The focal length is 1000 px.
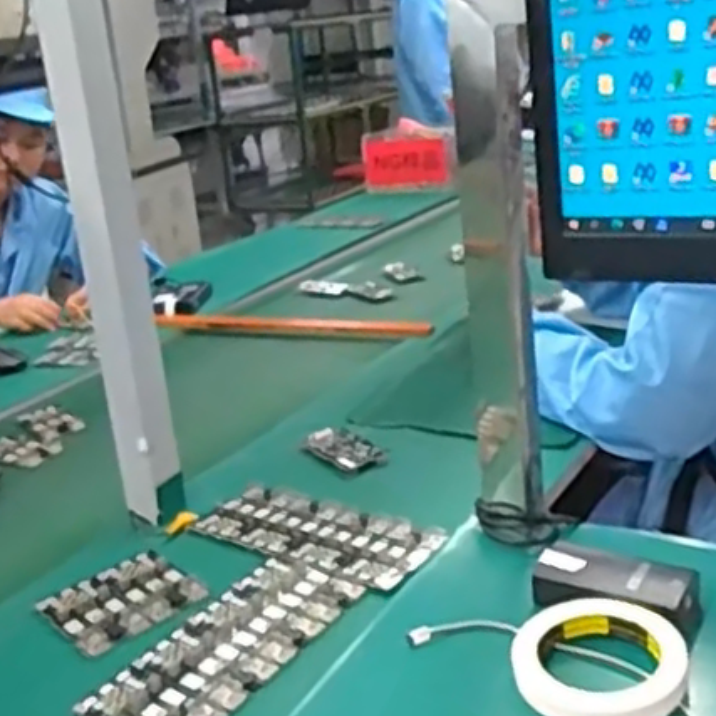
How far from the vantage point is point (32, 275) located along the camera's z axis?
6.345 feet

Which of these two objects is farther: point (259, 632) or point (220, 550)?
point (220, 550)

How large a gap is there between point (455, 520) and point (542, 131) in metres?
0.378

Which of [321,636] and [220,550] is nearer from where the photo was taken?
[321,636]

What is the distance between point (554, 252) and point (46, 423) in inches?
31.46

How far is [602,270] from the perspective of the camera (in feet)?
2.135

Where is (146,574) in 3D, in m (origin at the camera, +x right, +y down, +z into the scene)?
(-0.181, 0.185, 0.857)

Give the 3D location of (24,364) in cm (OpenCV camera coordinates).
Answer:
(-50.8, 1.0, 150.1)

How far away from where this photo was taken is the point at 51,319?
169.8cm

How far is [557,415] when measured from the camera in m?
1.070

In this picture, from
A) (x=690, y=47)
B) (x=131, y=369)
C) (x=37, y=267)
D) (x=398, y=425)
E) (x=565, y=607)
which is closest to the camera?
(x=690, y=47)

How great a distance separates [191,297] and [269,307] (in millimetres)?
160

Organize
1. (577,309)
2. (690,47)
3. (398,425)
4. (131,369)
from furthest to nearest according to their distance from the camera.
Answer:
(577,309), (398,425), (131,369), (690,47)

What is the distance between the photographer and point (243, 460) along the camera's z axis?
3.463ft

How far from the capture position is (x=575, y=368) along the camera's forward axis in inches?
42.24

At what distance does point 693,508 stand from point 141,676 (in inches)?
26.21

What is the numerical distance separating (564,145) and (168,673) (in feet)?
1.513

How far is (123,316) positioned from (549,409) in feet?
1.532

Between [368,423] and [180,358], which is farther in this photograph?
[180,358]

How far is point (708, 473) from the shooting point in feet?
3.820

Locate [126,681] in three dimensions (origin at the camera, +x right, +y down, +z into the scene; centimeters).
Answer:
(-16.6, 23.1, 72.1)

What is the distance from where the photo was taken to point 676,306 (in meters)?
1.015

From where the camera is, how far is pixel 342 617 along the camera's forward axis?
0.776 metres
